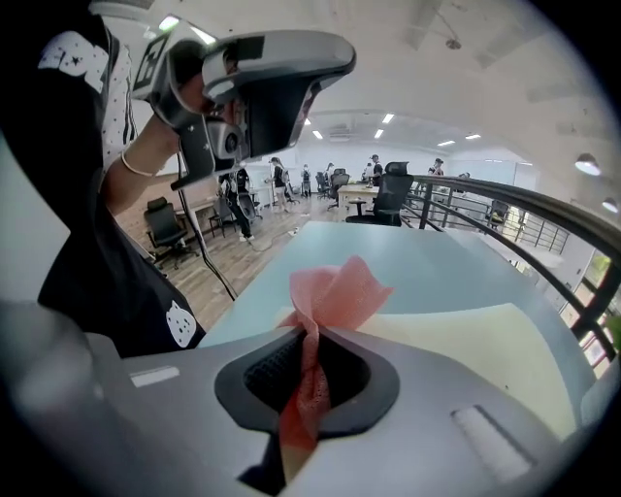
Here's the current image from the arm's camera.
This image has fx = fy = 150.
<question>please estimate depth for point [272, 213]
(in centimeters) Round it. Format: JSON</question>
<answer>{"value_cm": 421}</answer>
<question>how much further is point [416, 266] than point [274, 314] from the cam
(in centimeters) Round it. Format: JSON</question>
<answer>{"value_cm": 9}</answer>
<question>Work out which of point [205, 273] and point [343, 215] is closer to the camera. Format: JSON</question>
<answer>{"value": "point [205, 273]"}</answer>
<question>What is the distance between the camera and point [323, 132] in centimeters? Round it. Format: JSON</question>
<answer>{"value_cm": 503}</answer>
<question>What's the depth of point [177, 201] in this frame in centimeters? Round it. Format: JSON</question>
<answer>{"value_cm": 224}</answer>
<question>Please determine how far apart point [272, 213] and point [343, 215] are. (in centimeters) Round it. Format: JSON</question>
<answer>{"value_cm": 266}</answer>
